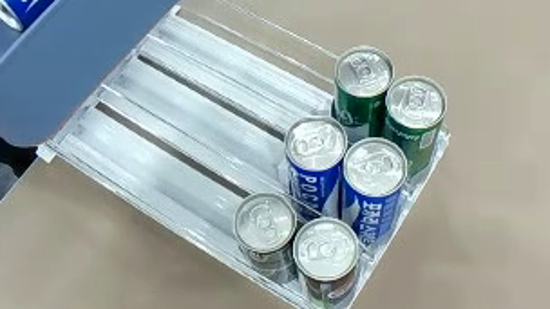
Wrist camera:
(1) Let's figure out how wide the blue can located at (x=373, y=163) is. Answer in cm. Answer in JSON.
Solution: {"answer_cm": 4.6}
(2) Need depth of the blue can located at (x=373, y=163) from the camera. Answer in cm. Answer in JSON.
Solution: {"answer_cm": 51.6}
